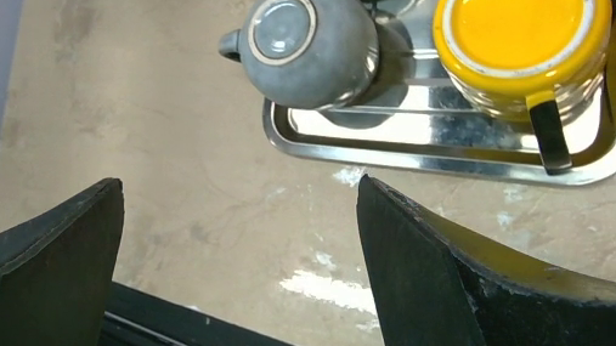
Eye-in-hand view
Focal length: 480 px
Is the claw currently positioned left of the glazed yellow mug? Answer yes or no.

Yes

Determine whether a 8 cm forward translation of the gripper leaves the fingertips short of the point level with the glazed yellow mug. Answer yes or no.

Yes

